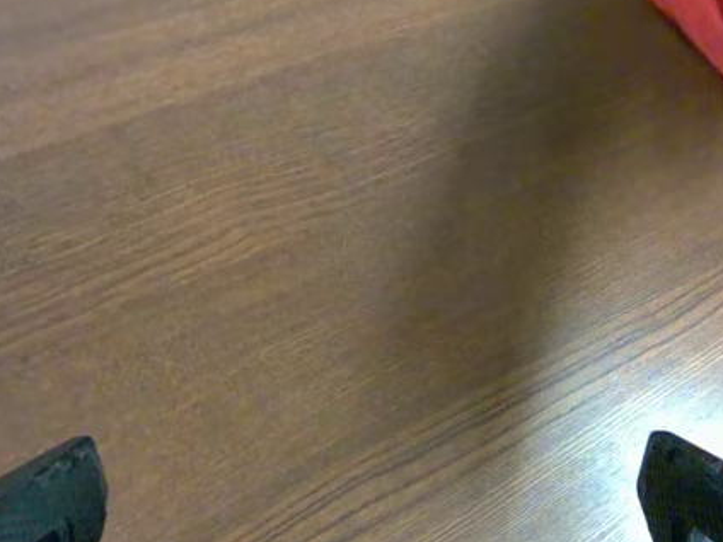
point (536, 525)-point (652, 288) closer to camera: point (536, 525)
greater camera distance (point (471, 265), point (696, 459)): point (471, 265)
point (4, 125) depth (meters): 0.312
lens-to-point (132, 116) distance (meters): 0.329
point (142, 353) depth from viewpoint (meters): 0.291
range point (652, 288) to point (142, 353) (meters): 0.321
